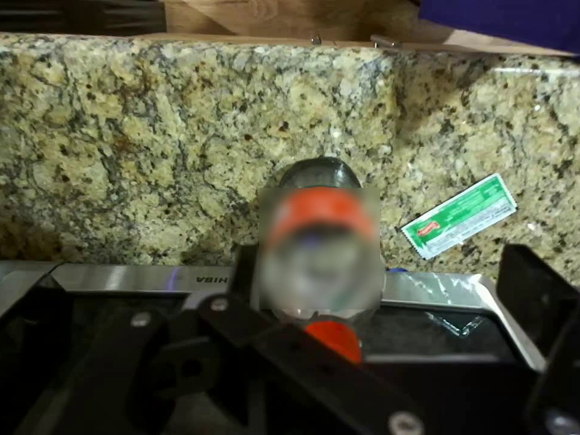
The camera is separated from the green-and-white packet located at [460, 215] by 39.6 centimeters.
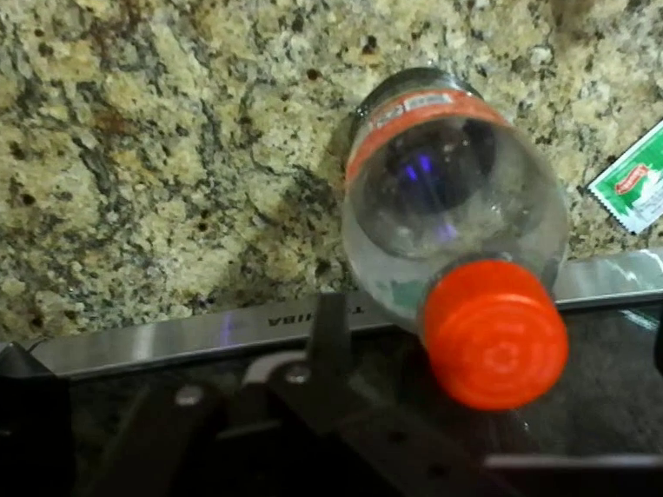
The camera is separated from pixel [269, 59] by 32.8 centimeters.
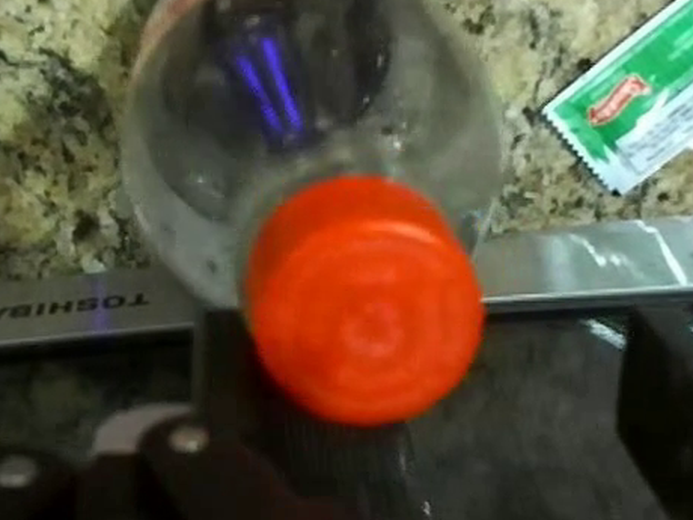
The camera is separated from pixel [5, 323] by 31.4 centimeters.
